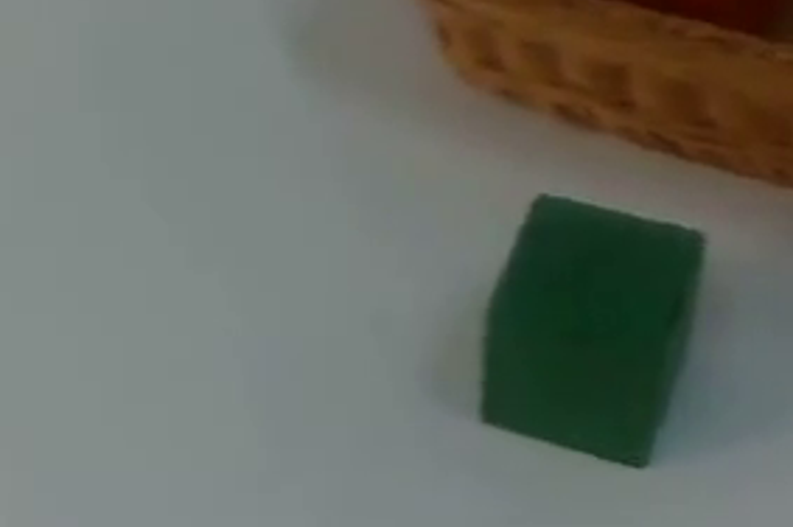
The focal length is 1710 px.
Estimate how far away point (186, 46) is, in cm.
61.4
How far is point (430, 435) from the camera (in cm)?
49.4
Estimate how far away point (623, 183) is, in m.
0.553
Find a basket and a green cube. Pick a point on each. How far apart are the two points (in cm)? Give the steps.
Basket: at (715, 116), depth ~ 52.5 cm
Green cube: at (595, 326), depth ~ 45.2 cm
Gap in the image plane ~ 8.4 cm
Depth gap = 52.5 - 45.2 = 7.3 cm
Total distance = sqrt(gap in the image plane**2 + depth gap**2) = sqrt(8.4**2 + 7.3**2) = 11.1 cm
